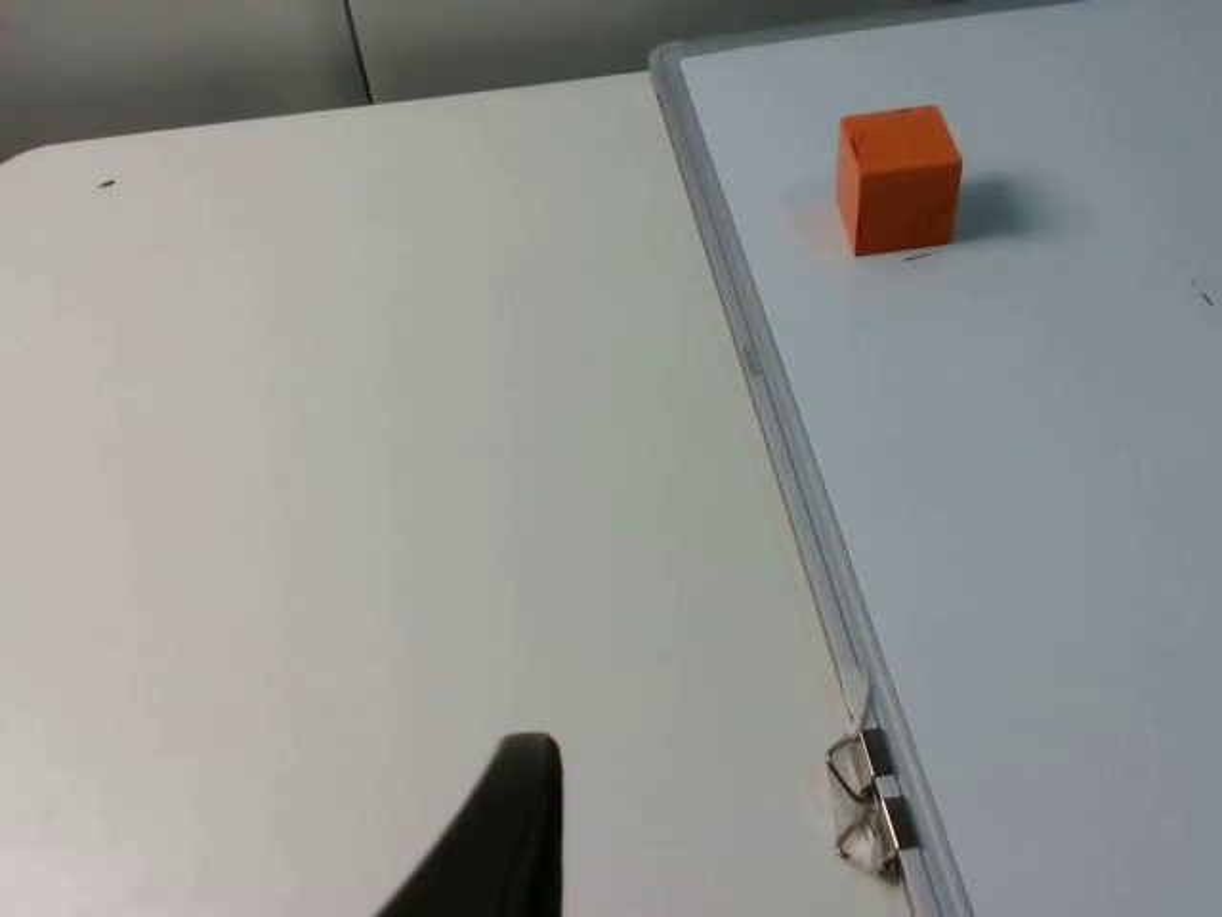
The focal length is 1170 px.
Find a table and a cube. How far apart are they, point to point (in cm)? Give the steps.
Table: at (342, 476), depth: about 53.8 cm
Cube: at (900, 182), depth: about 56.9 cm
Offset across the image: about 29.9 cm
Depth offset = 56.9 - 53.8 = 3.1 cm
Total distance = sqrt(offset across the image^2 + depth offset^2) = sqrt(29.9^2 + 3.1^2) = 30.1 cm
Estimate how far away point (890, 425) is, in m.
0.527
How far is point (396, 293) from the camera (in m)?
0.625
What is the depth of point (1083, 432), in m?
0.516
